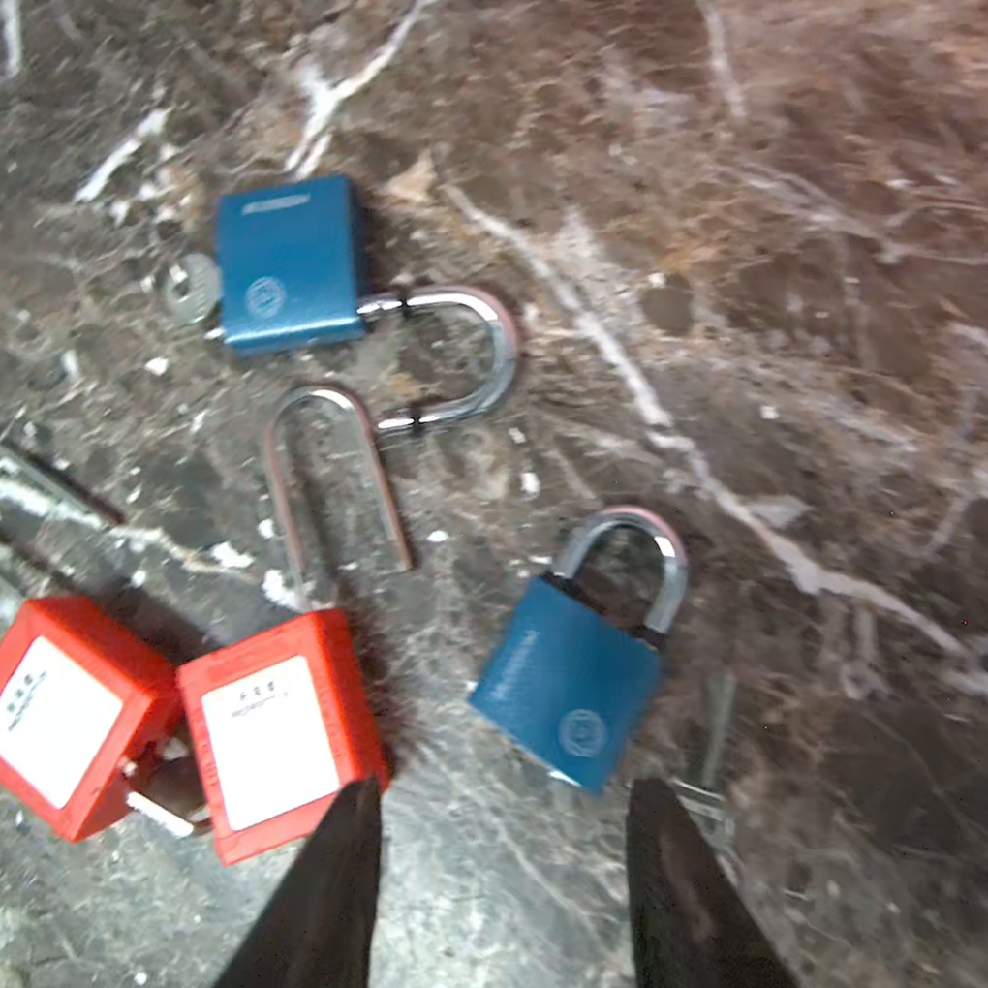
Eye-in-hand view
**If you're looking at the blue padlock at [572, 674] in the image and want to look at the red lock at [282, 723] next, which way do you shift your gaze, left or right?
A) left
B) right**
A

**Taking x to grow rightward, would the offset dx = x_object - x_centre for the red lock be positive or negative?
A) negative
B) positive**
A

